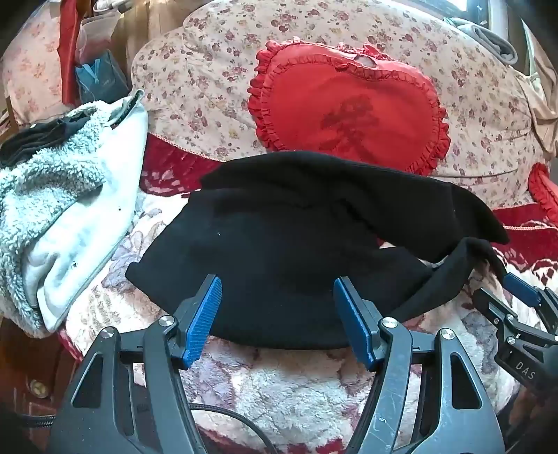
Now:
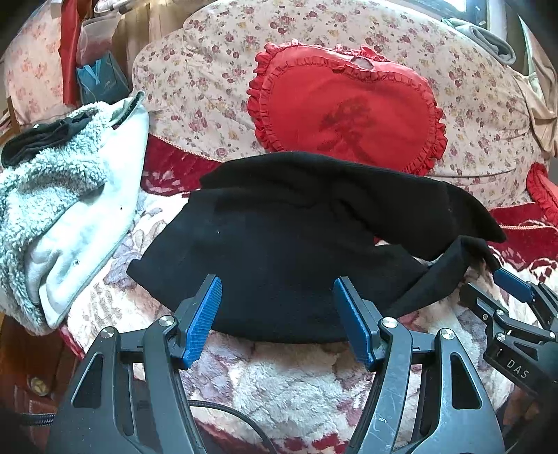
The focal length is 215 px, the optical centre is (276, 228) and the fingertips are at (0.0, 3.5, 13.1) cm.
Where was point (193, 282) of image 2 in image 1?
[192, 284]
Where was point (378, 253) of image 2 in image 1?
[382, 256]
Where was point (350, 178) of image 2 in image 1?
[352, 179]
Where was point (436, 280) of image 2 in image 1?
[441, 283]
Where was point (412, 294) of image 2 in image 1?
[417, 298]
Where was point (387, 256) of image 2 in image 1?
[391, 258]
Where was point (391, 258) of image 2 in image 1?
[395, 261]
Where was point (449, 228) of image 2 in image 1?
[452, 229]
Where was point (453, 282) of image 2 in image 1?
[458, 284]
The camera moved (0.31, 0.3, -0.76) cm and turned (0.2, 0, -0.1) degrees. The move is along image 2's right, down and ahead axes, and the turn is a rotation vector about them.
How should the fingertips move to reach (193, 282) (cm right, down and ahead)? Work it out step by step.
Same point in image 1: (192, 284)
Lens distortion: small
With the camera's turn undone = (192, 284) rotated by (-0.2, 0, 0.1) degrees = (192, 285)
Disparity in y = 285 - 282 = 3 px, too small to triangulate
Depth by eye ≈ 20.7 cm
Right of the camera ≈ -8.7 cm
Down from the camera ≈ 5.6 cm
From the fingertips = (right, down, depth) - fingertips = (-8.7, 5.6, 20.7) - (0.0, 3.5, 13.1) = (-8.7, 2.1, 7.6) cm
Would closing now pinch that exact spot? no
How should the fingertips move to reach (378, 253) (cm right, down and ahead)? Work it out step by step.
Same point in image 1: (382, 256)
Lens distortion: small
With the camera's turn undone = (382, 256) rotated by (-0.2, 0, 0.1) degrees = (382, 257)
Disparity in x = 382 - 378 = 4 px, too small to triangulate
Depth by eye ≈ 21.6 cm
Right of the camera ≈ 11.1 cm
Down from the camera ≈ 2.8 cm
From the fingertips = (right, down, depth) - fingertips = (11.1, 2.8, 21.6) - (0.0, 3.5, 13.1) = (11.1, -0.7, 8.5) cm
Would closing now pinch that exact spot? no
